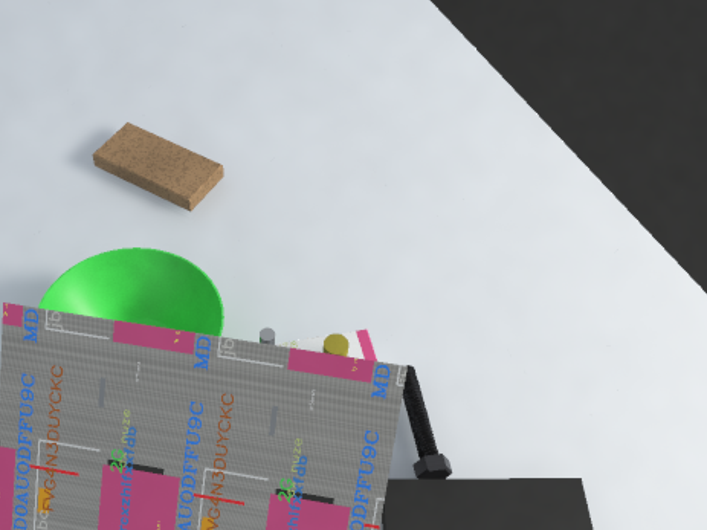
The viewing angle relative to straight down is 41 deg.
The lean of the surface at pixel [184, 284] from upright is 36 deg.
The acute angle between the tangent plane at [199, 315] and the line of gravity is 38 deg.
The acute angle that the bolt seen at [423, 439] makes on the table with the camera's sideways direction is 79 deg.
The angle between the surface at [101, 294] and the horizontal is 52 deg.
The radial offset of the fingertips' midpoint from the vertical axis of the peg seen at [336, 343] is 206mm.
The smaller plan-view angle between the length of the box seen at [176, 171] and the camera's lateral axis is 29 deg.
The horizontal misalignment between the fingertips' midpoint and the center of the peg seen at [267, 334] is 177mm.
